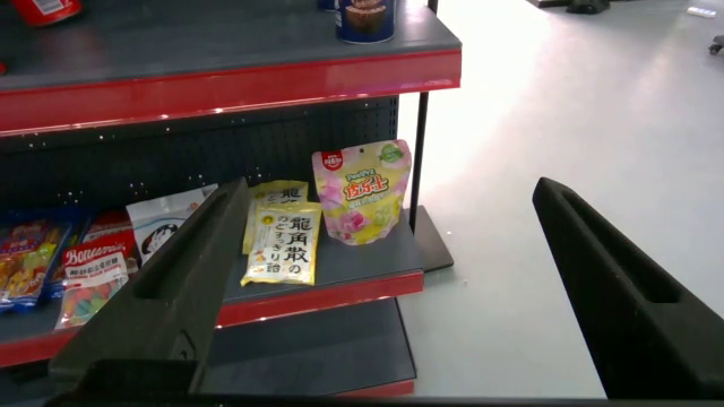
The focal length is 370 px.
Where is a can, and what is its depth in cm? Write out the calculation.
Pixel: (365, 26)
Opposite edges: (336, 22), (394, 22)
Size in pixels = 394 − 336 = 58 px
Physical size ≈ 6.1 cm
Depth = focal length × physical size / size in pixels = 370 × 6.1 / 58 = 38.9 cm
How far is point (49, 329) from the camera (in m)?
0.63
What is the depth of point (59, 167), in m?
0.73
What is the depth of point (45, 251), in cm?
70.4
